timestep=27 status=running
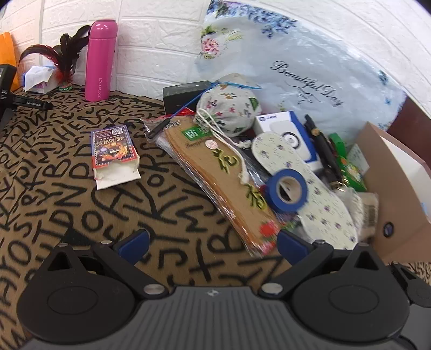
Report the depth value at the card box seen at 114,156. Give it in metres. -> 0.236m.
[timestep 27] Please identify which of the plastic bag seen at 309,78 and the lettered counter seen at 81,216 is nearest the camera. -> The lettered counter.
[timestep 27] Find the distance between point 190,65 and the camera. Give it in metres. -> 0.379m.
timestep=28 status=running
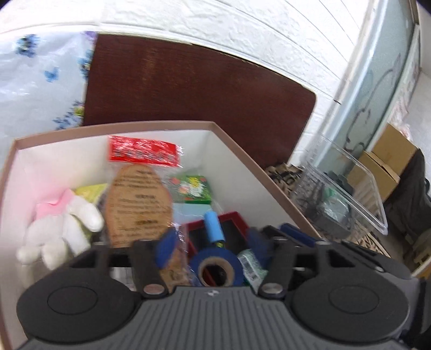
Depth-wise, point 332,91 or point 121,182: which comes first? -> Point 121,182.
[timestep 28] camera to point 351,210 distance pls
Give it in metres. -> 0.346m.
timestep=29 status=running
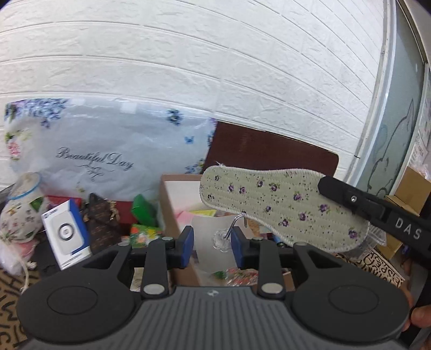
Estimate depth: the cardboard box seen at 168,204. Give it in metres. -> 0.328m.
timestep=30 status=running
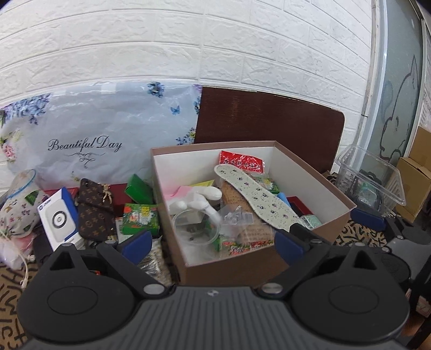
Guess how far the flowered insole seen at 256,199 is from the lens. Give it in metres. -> 0.349m.
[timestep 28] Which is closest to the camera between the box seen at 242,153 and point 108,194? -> Point 108,194.
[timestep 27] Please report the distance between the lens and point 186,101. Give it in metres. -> 0.323m.
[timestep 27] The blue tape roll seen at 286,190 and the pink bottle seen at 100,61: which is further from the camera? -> The pink bottle.
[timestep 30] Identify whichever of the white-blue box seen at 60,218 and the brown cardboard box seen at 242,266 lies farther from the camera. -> The white-blue box.
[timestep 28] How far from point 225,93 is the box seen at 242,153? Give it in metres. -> 0.112m.
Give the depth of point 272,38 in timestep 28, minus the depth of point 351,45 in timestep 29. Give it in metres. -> -0.139m.
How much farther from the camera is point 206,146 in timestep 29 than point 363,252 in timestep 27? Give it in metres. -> 0.355m.
